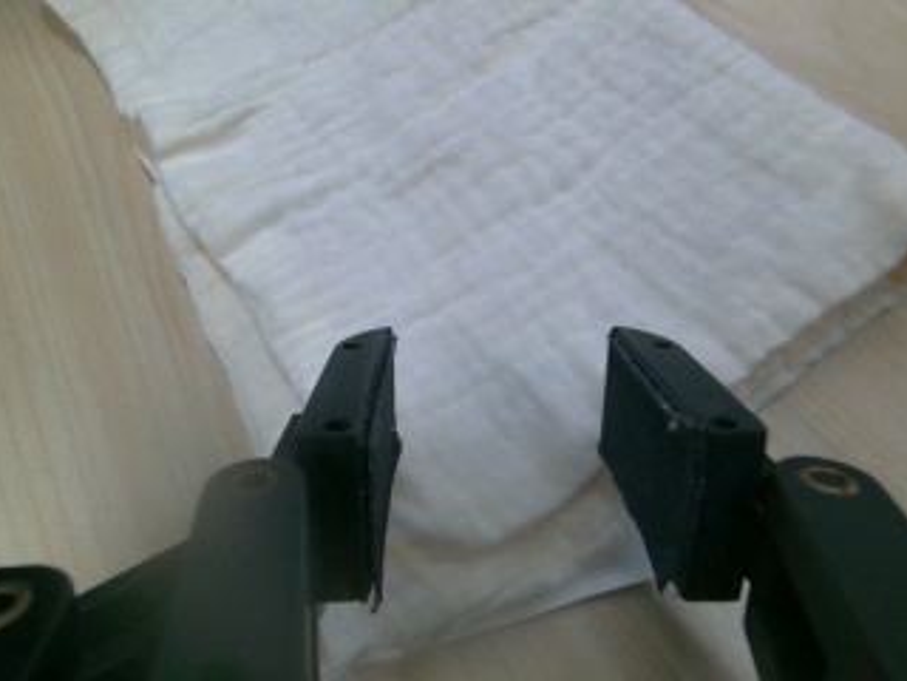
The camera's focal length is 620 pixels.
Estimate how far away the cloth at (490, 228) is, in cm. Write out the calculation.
Actual size ~ 15.9 cm
Endpoints: (216, 344), (815, 93)
Size in pixels = sqrt((815 - 216)**2 + (344 - 93)**2) = 649 px
Depth = focal length * actual size / size in pixels = 620 * 15.9 / 649 = 15.2 cm
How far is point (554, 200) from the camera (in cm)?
15.1
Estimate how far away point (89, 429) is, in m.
0.146
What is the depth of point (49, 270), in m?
0.171
